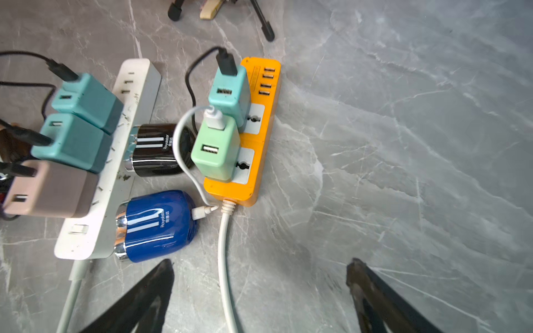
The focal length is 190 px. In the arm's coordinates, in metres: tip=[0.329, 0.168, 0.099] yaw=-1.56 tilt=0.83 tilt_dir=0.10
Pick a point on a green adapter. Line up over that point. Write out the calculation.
Green adapter: pixel (217, 143)
Going straight down, the gripper lands at: (270, 255)
Gap right in the picture ≈ -0.034 m
Gap up in the picture ≈ 0.074 m
Picture right, in the arm's axes = (cos(yaw), sin(yaw)) = (cos(-1.56), sin(-1.56)) = (0.011, -1.000)
Picture up, in the arm's axes = (-sin(yaw), cos(yaw)) = (1.000, 0.011)
Move = gap right × picture right + gap up × picture up = -0.034 × (0.011, -1.000) + 0.074 × (1.000, 0.011) = (0.074, 0.035) m
Target = tip + move = (0.329, 0.168) + (0.074, 0.035) = (0.403, 0.203) m
Length of the move = √(0.074² + 0.035²) = 0.082 m
Lined up before moving (within 0.02 m)? 0.082 ≥ 0.02, so no
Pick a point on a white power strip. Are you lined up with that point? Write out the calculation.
White power strip: pixel (86, 239)
Going straight down, the gripper lands at: (270, 255)
Gap right in the picture ≈ -0.171 m
Gap up in the picture ≈ 0.011 m
Picture right, in the arm's axes = (cos(yaw), sin(yaw)) = (cos(-1.56), sin(-1.56)) = (0.011, -1.000)
Picture up, in the arm's axes = (-sin(yaw), cos(yaw)) = (1.000, 0.011)
Move = gap right × picture right + gap up × picture up = -0.171 × (0.011, -1.000) + 0.011 × (1.000, 0.011) = (0.009, 0.171) m
Target = tip + move = (0.329, 0.168) + (0.009, 0.171) = (0.338, 0.339) m
Length of the move = √(0.009² + 0.171²) = 0.171 m
Lined up (within 0.02 m)? 0.171 ≥ 0.02, so no
